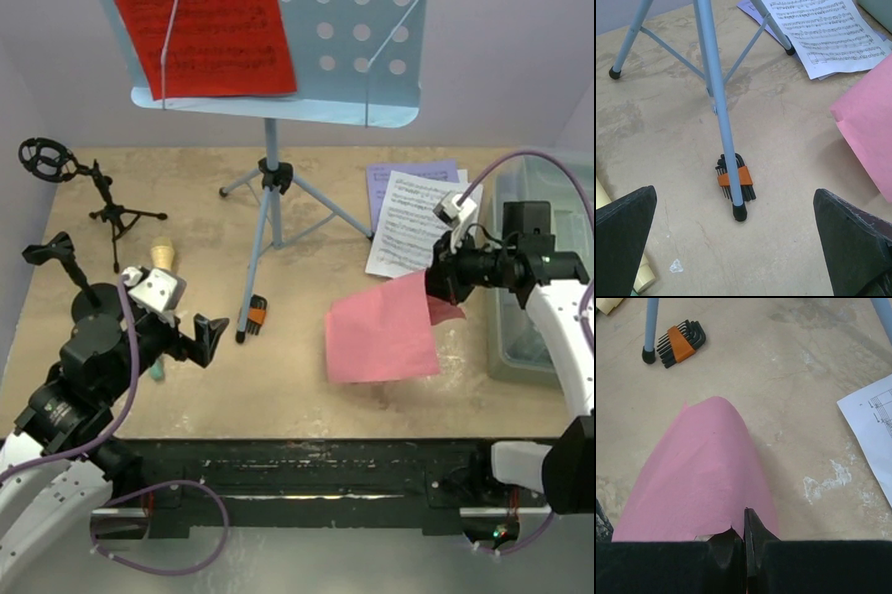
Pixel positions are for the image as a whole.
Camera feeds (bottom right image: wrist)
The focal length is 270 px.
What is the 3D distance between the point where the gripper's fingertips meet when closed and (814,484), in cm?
19.2

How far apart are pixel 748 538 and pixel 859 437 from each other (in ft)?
0.804

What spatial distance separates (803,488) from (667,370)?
10.56 inches

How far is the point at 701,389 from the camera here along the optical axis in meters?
0.388

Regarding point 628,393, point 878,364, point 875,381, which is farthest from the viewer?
point 628,393

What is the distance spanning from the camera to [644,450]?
1.278ft

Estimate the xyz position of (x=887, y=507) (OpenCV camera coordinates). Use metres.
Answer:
(0.159, 0.069, 0.292)

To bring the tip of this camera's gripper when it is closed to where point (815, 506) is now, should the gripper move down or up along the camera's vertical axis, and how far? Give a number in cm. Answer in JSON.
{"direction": "down", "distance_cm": 3.3}

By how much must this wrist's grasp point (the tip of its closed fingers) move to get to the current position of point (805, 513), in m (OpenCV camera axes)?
(0.072, 0.042, 0.168)

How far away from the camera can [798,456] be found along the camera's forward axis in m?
0.330

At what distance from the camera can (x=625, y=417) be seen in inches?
16.24

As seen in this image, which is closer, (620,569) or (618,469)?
(620,569)

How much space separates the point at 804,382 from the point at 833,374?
1.45 inches

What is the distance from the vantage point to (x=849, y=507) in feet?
0.991

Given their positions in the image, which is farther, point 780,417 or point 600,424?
point 600,424

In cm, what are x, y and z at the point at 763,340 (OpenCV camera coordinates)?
(2.8, -14.9, 38.0)

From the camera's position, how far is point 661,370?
41.4cm

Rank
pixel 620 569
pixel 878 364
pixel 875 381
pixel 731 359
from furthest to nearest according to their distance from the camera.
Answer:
pixel 731 359 > pixel 878 364 > pixel 875 381 > pixel 620 569

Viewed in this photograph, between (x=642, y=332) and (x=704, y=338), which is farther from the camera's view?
(x=642, y=332)

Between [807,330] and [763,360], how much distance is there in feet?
0.233

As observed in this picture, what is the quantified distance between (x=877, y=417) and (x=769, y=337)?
18.6 cm

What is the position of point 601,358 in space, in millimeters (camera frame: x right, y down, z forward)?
(-241, -148, 452)

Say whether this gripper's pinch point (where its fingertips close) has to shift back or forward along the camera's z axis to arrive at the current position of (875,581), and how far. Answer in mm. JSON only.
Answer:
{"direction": "back", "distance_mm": 116}

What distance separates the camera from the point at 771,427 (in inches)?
13.69

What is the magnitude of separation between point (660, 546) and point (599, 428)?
1.459ft

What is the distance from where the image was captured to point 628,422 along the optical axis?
16.10 inches

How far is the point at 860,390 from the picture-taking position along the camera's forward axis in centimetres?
31.1
